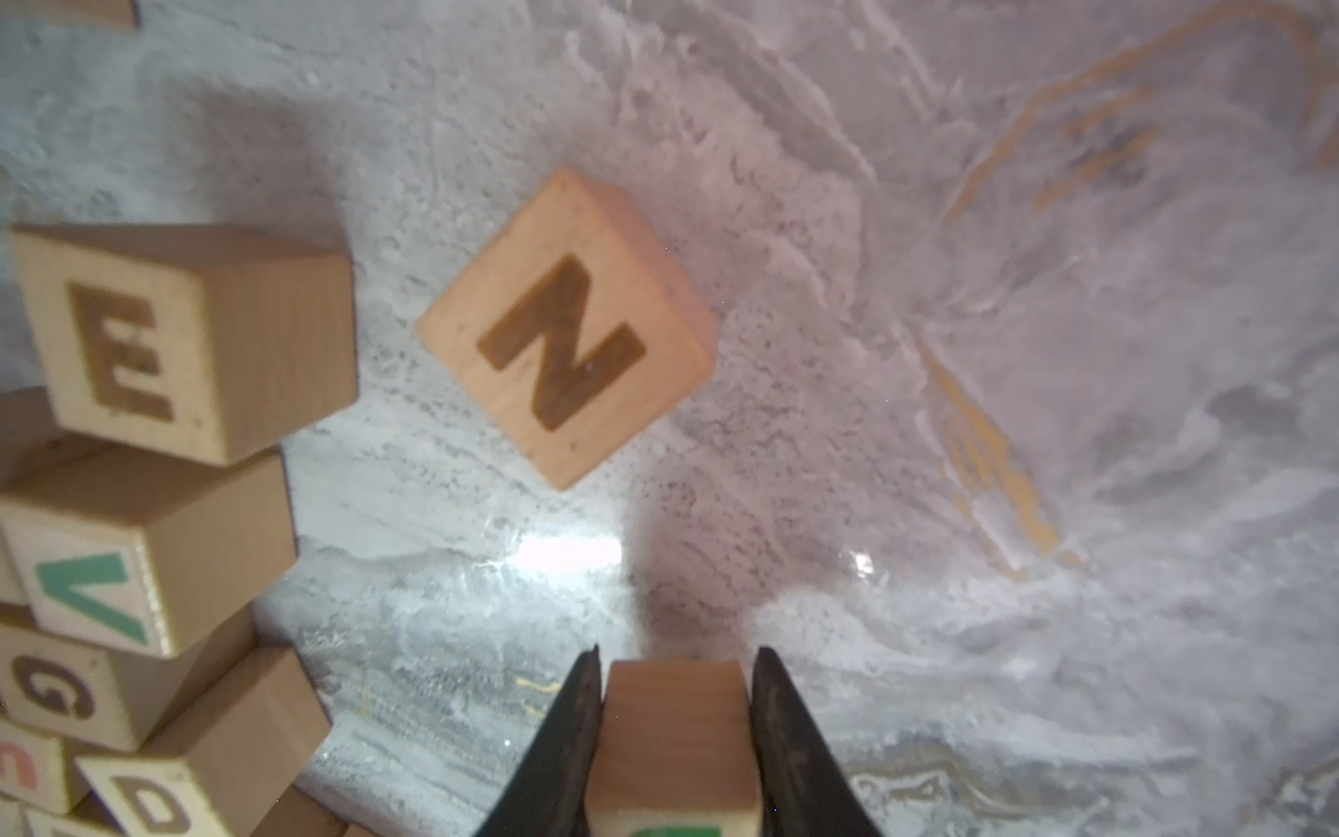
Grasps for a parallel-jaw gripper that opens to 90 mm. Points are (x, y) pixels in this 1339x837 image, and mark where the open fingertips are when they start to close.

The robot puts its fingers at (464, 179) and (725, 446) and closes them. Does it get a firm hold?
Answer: Yes

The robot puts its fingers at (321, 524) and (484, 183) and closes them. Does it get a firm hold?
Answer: No

